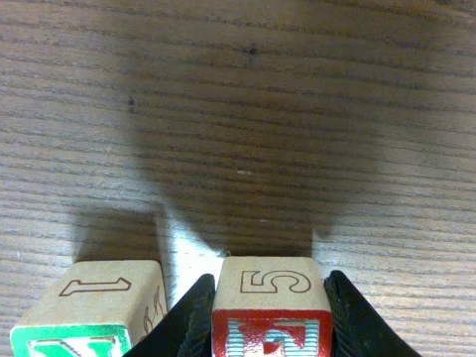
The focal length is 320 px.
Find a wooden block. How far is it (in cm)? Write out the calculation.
Location: (273, 318)
Endpoints: (213, 306), (329, 306)
Apparent span = 329 - 213 = 116 px
True span ~ 2.8 cm
Depth = focal length * true span / apparent span = 320 * 2.8 / 116 = 7.7 cm
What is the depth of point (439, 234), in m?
0.111
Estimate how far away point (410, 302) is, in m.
0.119
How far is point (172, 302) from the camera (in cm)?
11.4
